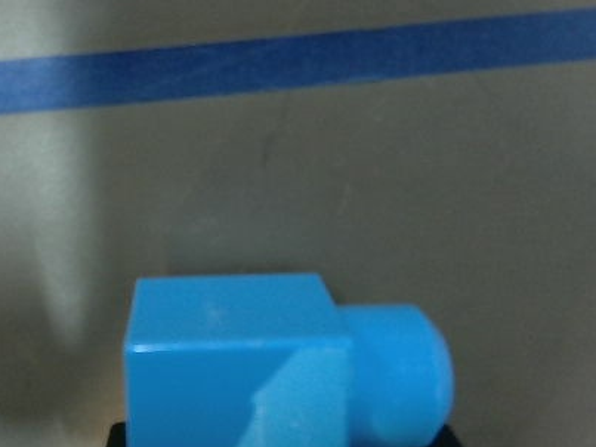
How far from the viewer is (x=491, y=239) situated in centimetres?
15.0

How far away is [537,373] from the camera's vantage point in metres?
0.16

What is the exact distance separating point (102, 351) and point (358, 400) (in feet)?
0.18

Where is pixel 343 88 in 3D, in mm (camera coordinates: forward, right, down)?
(135, 9, -26)

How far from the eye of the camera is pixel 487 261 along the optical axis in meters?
0.15

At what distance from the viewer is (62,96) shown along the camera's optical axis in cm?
12.6

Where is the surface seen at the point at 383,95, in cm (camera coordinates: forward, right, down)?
(13.7, 1.7, -2.5)

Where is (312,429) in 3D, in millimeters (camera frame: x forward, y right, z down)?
(119, 2, 35)

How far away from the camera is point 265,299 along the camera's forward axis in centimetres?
12.7

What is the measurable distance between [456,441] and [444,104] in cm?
6.9

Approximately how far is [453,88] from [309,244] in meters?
0.04

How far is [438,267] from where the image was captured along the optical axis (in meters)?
0.15

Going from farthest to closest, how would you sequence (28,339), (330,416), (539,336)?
(539,336)
(28,339)
(330,416)

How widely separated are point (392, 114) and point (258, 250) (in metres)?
0.04

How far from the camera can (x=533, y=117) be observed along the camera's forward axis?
0.14m

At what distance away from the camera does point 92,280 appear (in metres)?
0.14

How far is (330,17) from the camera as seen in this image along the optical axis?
130mm

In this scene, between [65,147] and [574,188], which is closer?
[65,147]

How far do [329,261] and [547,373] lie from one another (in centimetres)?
5.9

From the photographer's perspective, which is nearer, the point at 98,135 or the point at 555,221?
the point at 98,135

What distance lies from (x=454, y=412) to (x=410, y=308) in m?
0.04

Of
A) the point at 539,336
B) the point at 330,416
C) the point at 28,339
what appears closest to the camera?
the point at 330,416
